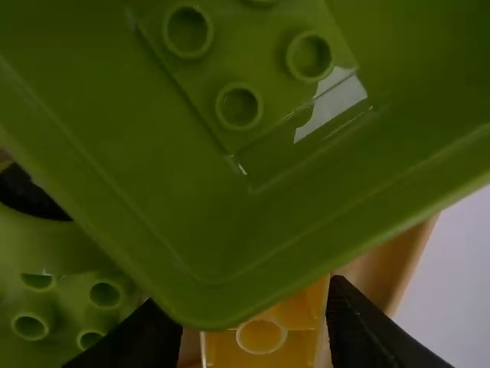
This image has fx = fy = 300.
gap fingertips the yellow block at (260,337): 0.015 m
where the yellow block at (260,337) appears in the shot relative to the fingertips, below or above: below
